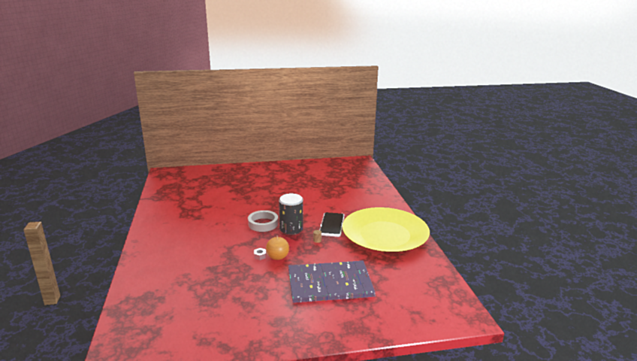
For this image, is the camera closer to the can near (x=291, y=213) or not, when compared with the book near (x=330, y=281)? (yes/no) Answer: no
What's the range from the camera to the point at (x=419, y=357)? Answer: About 6.4 feet.
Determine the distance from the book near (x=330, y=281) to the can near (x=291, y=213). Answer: Roughly 0.9 feet in a straight line.
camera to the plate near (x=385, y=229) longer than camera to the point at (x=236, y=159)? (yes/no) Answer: no
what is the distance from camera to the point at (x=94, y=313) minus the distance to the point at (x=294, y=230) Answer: The point at (x=94, y=313) is 2.2 feet farther back.
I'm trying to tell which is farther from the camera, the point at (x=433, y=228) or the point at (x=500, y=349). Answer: Probably the point at (x=433, y=228).
